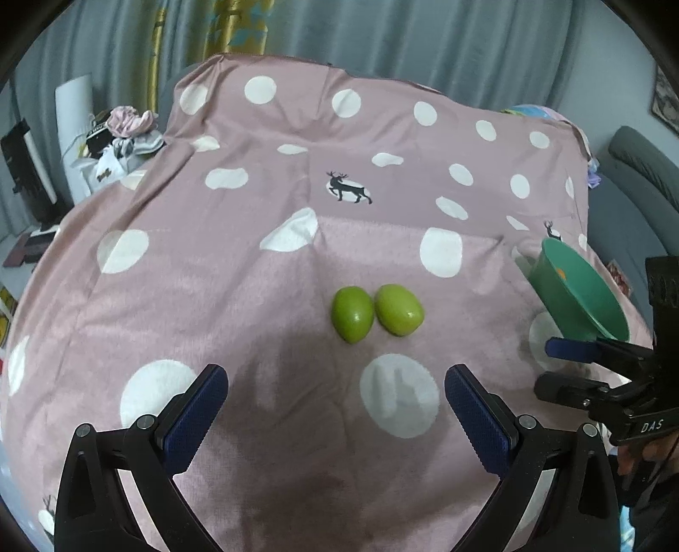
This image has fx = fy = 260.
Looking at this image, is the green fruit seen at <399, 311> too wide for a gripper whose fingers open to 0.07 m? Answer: no
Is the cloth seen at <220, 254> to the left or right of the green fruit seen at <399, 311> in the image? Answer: left
